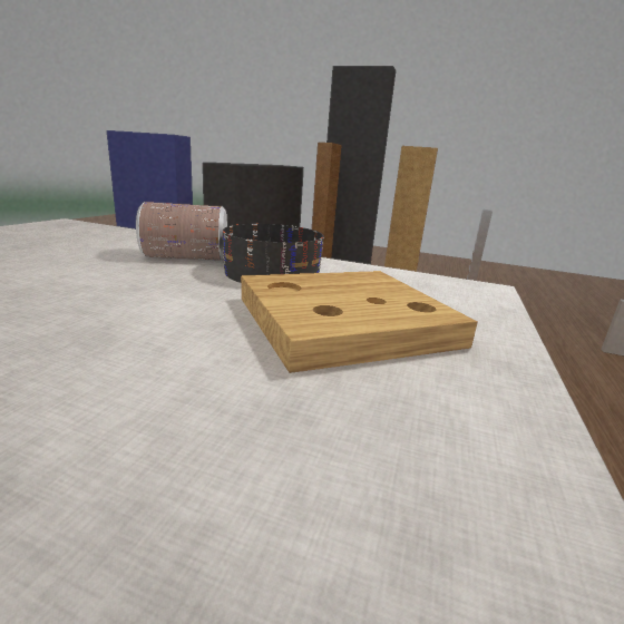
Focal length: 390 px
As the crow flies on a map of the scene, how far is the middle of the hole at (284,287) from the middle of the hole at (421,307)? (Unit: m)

0.13 m

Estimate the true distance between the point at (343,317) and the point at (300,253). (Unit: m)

0.16 m

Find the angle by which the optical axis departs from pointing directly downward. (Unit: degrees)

69 degrees

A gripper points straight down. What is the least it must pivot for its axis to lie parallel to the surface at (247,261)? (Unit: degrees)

2 degrees

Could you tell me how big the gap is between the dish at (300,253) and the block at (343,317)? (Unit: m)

0.03 m

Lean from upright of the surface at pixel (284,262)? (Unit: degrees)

2 degrees

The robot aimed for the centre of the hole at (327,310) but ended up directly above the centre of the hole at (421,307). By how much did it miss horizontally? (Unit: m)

0.09 m

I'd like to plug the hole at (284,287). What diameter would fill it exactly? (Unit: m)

0.03 m

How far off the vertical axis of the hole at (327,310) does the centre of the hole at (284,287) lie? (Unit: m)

0.07 m

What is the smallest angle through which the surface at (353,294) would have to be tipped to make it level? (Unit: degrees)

0 degrees

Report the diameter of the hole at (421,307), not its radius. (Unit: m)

0.03 m

